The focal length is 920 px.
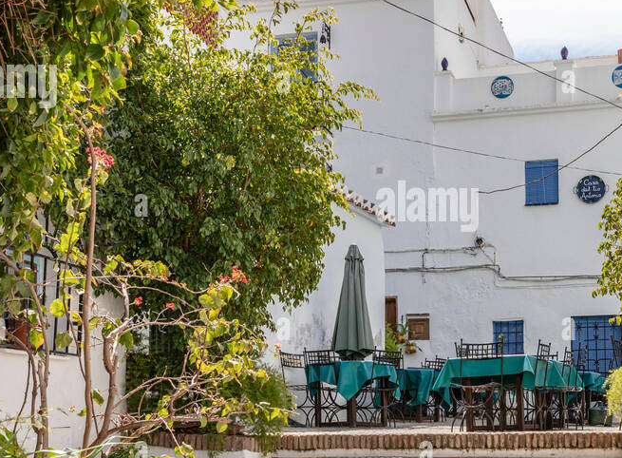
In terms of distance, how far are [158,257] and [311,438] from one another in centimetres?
222

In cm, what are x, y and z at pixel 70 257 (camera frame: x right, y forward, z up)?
(-99, 398, -12)

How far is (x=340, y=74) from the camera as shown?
62.4 feet

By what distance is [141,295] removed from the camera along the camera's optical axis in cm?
915

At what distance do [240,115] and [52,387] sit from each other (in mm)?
2977

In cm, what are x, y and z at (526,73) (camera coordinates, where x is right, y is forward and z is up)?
(433, 1815, 313)

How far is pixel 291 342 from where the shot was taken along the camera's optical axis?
1332cm

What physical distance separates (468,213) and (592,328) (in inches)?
130

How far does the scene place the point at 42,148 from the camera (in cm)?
294

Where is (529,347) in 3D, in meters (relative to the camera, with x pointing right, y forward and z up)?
(4.14, 17.06, -2.25)

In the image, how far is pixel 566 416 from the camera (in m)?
12.5

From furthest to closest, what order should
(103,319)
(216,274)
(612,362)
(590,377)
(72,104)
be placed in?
(612,362) → (590,377) → (216,274) → (103,319) → (72,104)

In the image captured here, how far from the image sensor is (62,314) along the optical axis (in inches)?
144

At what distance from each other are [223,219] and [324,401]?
19.2ft

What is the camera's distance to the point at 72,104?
3.24 metres

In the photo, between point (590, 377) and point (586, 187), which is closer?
point (590, 377)

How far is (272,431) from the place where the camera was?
8.37 meters

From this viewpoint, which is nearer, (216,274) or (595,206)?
(216,274)

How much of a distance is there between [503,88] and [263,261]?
10586mm

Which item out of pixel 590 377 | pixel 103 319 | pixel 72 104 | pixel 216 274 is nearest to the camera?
pixel 72 104

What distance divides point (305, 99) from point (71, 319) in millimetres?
5236

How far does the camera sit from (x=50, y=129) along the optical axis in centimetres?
296
